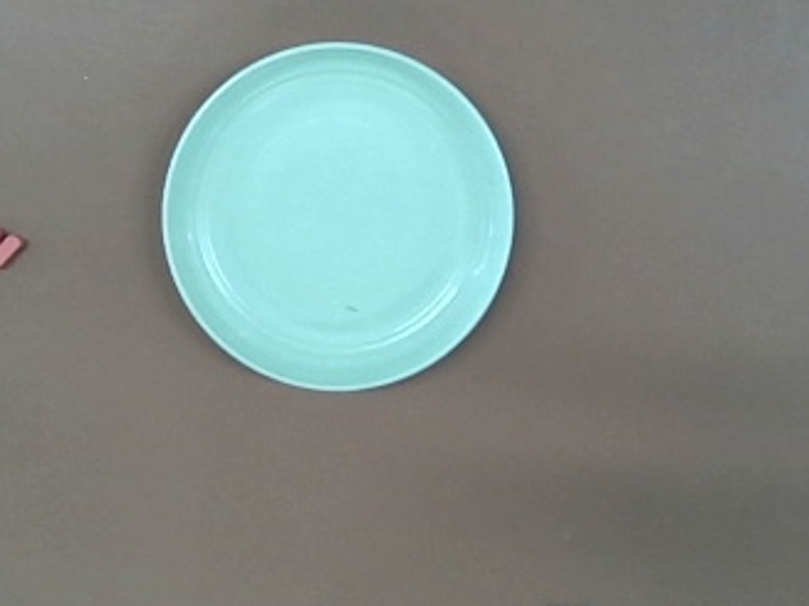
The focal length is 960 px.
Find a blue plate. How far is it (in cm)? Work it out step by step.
Location: (337, 189)
Endpoints: (164, 216), (513, 216)
Size in the image = 513 - 164 = 349 px
Actual size ≈ 19.8 cm
Depth = focal length * actual size / size in the image = 960 * 19.8 / 349 = 54.5 cm
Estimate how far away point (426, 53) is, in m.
0.549
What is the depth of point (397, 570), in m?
0.606
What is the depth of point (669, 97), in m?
0.550
